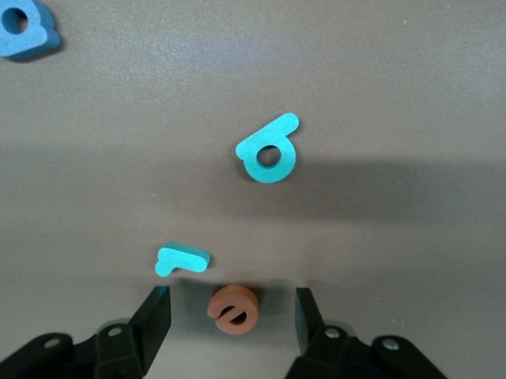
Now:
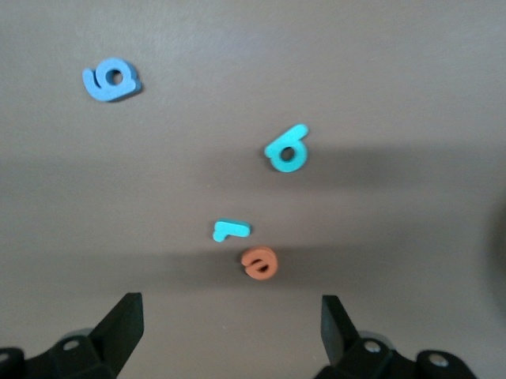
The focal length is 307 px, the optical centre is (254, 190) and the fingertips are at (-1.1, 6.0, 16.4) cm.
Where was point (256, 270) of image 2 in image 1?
[229, 321]
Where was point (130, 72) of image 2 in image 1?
[40, 15]
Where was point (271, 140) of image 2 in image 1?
[246, 135]
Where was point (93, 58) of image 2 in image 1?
out of view
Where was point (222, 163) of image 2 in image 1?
[174, 163]
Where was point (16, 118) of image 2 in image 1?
out of view
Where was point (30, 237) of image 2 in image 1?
out of view
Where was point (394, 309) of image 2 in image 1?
out of view
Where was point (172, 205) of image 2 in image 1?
[101, 219]
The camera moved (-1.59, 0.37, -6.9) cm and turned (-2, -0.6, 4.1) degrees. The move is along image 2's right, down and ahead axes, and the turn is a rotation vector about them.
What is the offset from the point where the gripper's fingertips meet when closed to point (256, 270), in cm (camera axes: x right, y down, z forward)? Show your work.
Same point in image 1: (229, 321)
Lens distortion: small
Corrected for the turn = (229, 321) rotated by (2, 0.6, -4.1) degrees = (241, 310)
Parallax in y = 310 - 270 = 40 px
Pixels from centre = 310 - 190 = 120 px
Depth = (focal length * move down - pixels from centre * move ahead) / parallax = (307 * 0.37 - 120 * (-6.9)) / 40 = (113.59 - (-828)) / 40 = 941.59 / 40 = 23.5 cm
Right of the camera = (x - centre x) * depth / focal length = (256 - 254) * 23.5 / 307 = 0.2 cm
Down from the camera = (y - centre y) * depth / focal length = (270 - 190) * 23.5 / 307 = 6.1 cm
From the fingertips = (right, down, depth) - fingertips = (0.2, 6.1, 23.5) - (-1.1, 6.0, 16.4) = (1.3, 0.1, 7.1) cm
Between the fingers? no
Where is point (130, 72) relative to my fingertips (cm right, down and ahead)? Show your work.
Same point in image 1: (40, 15)
Lens distortion: small
Corrected for the turn = (40, 15) rotated by (2, 0.6, -4.1) degrees = (28, 18)
Parallax in x = 28 - 130 = -102 px
Pixels from centre = 28 - 254 = -226 px
Depth = (focal length * move right - pixels from centre * move ahead) / parallax = (307 * (-1.59) - (-226) * (-6.9)) / (-102) = (-488.13 - 1559.4) / (-102) = -2047.53 / (-102) = 20.1 cm
Right of the camera = (x - centre x) * depth / focal length = (130 - 254) * 20.1 / 307 = -8.1 cm
Down from the camera = (y - centre y) * depth / focal length = (72 - 190) * 20.1 / 307 = -7.7 cm
From the fingertips = (right, down, depth) - fingertips = (-8.1, -7.7, 20.1) - (-1.1, 6.0, 16.4) = (-7.0, -13.7, 3.7) cm
Between the fingers? no
